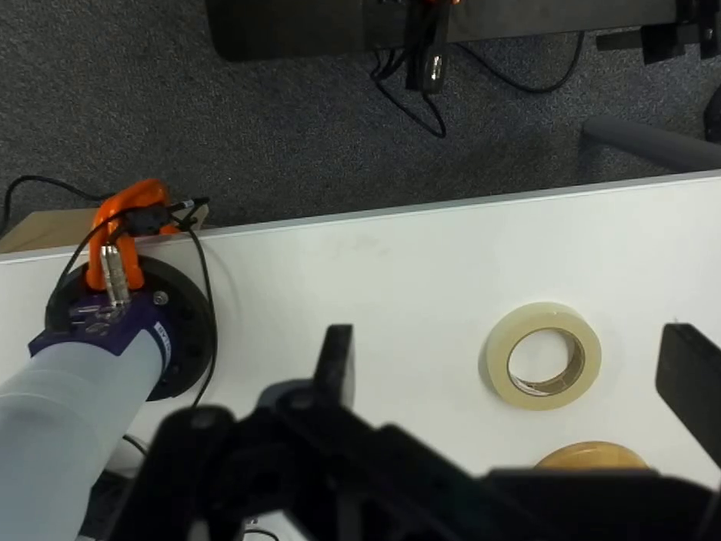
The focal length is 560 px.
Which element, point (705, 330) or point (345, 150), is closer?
point (705, 330)

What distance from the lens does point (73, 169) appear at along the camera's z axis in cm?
138.2

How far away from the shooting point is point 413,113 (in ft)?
4.358

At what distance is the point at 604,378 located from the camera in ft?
1.980

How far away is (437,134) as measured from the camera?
1344 mm

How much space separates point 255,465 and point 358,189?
1299 millimetres

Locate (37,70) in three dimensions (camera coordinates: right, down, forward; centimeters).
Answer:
(-71.8, -44.7, 130.7)

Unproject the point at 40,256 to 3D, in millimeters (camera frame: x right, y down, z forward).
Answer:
(-308, -13, 566)

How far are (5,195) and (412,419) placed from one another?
124.5cm

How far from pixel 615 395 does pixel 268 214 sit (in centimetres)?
98.9

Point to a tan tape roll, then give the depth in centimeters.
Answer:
(543, 317), 56.2 centimeters

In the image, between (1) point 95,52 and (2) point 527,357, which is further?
(1) point 95,52

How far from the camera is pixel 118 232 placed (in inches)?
20.88

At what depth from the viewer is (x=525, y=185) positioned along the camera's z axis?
138.4cm

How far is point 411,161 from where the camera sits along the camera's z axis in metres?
1.366

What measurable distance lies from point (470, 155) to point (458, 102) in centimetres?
12.9

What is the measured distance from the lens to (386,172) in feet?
4.516

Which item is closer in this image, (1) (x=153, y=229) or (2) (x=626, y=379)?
(1) (x=153, y=229)
